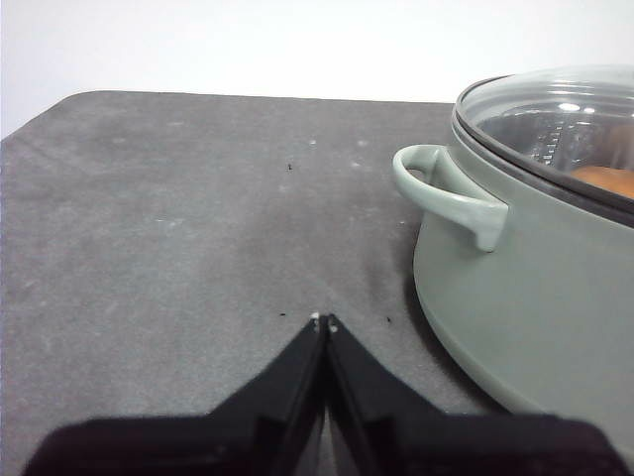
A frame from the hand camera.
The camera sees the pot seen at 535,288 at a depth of 19.8 cm.
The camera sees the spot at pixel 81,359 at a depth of 26.6 cm.
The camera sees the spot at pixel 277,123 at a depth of 63.1 cm.
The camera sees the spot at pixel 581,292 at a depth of 18.3 cm.
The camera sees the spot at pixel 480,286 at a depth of 22.6 cm.
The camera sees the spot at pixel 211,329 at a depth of 29.1 cm.
